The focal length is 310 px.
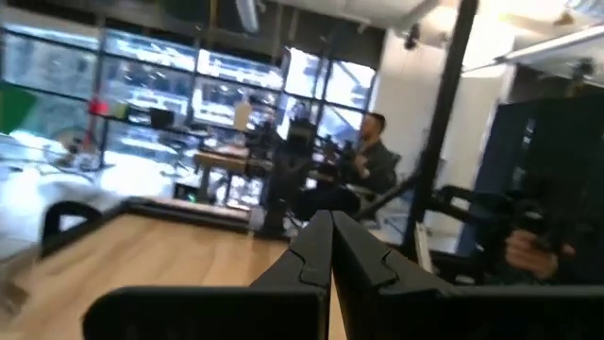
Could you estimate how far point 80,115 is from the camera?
3773mm

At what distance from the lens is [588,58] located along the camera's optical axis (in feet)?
12.438

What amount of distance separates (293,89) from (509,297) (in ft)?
14.196

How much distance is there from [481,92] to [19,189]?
518.7 centimetres

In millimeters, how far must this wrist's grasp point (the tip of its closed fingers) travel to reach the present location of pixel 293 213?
683

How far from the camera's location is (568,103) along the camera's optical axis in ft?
7.011

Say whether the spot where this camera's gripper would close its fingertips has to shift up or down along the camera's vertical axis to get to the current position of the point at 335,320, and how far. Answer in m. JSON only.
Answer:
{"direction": "down", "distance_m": 0.213}

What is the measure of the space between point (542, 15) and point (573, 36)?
1.370 ft

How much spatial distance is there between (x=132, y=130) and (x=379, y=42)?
11.518ft

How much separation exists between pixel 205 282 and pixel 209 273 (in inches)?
1.39

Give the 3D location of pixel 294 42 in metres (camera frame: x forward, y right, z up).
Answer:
(4.191, -0.125, 1.785)

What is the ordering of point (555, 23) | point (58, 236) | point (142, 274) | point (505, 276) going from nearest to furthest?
1. point (142, 274)
2. point (58, 236)
3. point (505, 276)
4. point (555, 23)

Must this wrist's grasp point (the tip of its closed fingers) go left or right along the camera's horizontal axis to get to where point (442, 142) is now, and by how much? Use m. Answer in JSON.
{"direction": "right", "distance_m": 0.336}

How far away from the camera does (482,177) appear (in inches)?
112.11

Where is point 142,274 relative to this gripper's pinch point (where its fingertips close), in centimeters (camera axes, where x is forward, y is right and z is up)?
(38.2, -27.2, -14.5)

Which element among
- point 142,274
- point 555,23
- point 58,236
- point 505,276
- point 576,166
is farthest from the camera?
point 555,23

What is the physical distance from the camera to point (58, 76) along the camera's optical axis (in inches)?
149.92

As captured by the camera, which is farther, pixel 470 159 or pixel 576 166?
pixel 470 159

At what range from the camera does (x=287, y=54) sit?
4.170 metres

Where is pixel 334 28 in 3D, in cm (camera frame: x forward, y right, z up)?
(424.7, 42.6, 200.8)

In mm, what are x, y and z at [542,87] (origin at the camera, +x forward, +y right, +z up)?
(4130, 3256, 1168)

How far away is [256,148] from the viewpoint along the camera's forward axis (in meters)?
2.165

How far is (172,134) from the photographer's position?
385.3 centimetres

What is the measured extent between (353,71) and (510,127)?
7.370 feet

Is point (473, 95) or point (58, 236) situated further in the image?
point (473, 95)

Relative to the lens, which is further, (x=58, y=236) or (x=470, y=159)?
(x=470, y=159)

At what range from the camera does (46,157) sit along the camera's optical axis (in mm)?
3546
